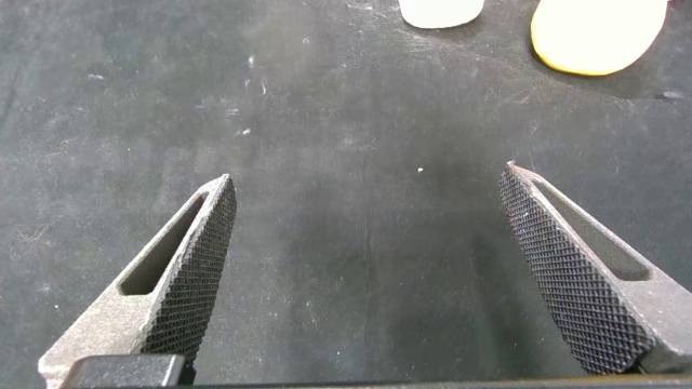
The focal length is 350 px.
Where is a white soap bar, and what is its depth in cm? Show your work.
Pixel: (455, 16)
Opposite edges: (402, 14), (478, 14)
Apparent span = 478 - 402 = 76 px
Actual span: about 5.5 cm
Distance from the camera = focal length * actual span / apparent span = 350 * 5.5 / 76 = 25.3 cm
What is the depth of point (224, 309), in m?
0.185
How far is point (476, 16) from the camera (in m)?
0.262
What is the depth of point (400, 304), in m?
0.185
